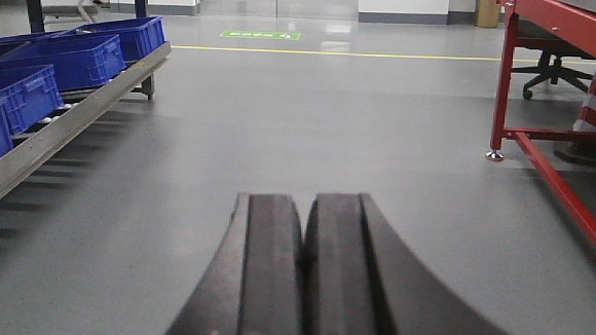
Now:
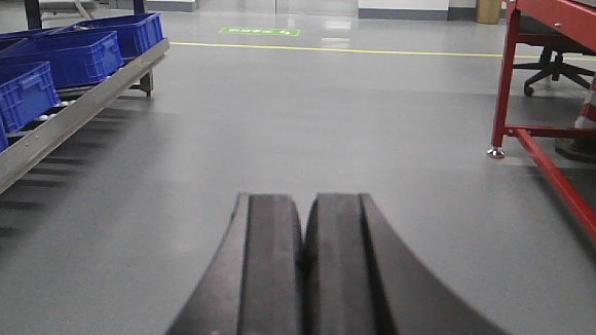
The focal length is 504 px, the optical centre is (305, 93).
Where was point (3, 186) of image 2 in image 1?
[7, 187]
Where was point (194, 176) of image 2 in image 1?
[196, 178]
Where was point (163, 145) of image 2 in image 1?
[165, 147]
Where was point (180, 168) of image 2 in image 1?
[181, 170]
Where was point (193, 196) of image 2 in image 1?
[195, 198]
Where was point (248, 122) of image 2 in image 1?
[249, 125]
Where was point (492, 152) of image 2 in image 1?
[491, 155]
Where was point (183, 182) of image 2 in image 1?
[184, 184]
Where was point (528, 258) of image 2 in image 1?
[527, 259]
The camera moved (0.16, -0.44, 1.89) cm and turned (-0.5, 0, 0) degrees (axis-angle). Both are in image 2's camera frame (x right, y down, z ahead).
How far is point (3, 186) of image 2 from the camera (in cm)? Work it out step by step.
Same point in image 1: (7, 187)
Lens distortion: small
With the camera's turn undone = (7, 187) rotated by (0.5, 0, 0) degrees = (7, 182)
Disparity in x = 7 - 3 = 4 px, too small to triangulate
Depth: about 142.0 cm
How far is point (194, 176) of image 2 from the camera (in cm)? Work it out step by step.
Same point in image 1: (196, 178)
Lens distortion: small
With the camera's turn undone = (196, 178) rotated by (0.5, 0, 0) degrees = (196, 173)
Disparity in y = 173 - 176 = -3 px, too small to triangulate
Depth: about 207.9 cm
